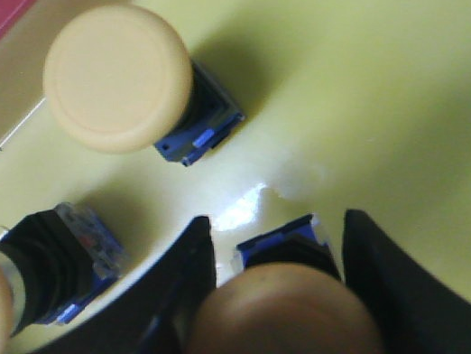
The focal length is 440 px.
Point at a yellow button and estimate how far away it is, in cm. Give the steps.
Location: (118, 69)
Edge pixels: (43, 79), (191, 79)
Apparent size = 191 - 43 = 148 px
Physical size ≈ 4.0 cm
Depth = focal length · physical size / apparent size = 440 · 4.0 / 148 = 11.9 cm
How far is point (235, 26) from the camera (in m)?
0.199
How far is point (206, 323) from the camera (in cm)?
8.1
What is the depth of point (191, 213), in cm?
19.2
